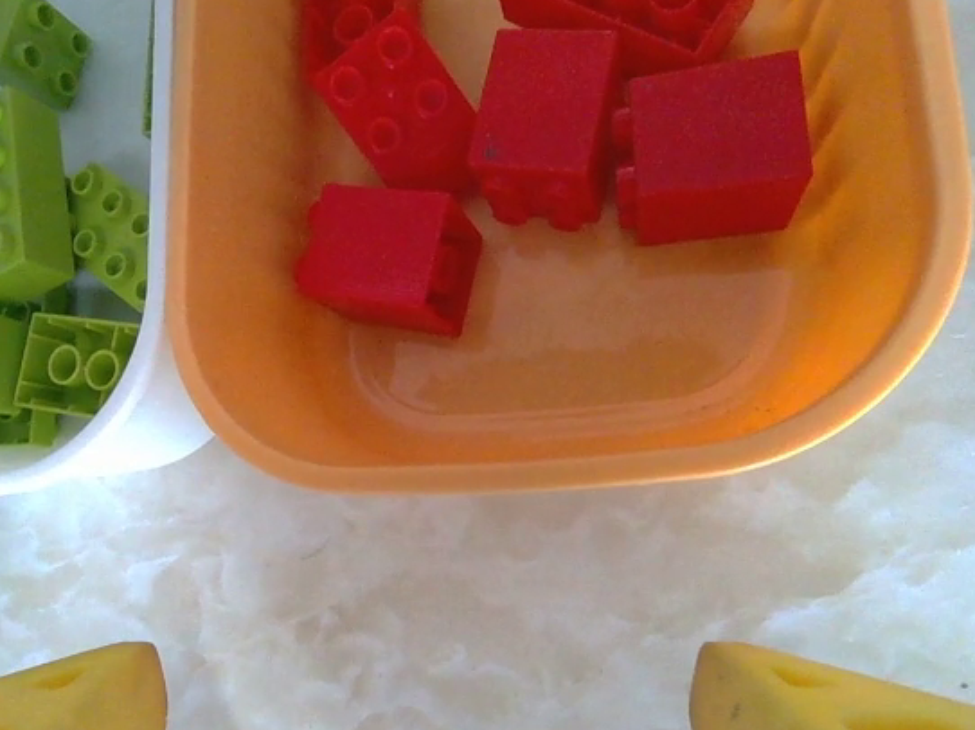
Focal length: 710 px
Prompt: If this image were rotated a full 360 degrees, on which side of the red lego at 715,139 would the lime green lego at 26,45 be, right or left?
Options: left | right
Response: left

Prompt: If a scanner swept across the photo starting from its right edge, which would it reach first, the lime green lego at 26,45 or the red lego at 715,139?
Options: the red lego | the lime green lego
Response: the red lego

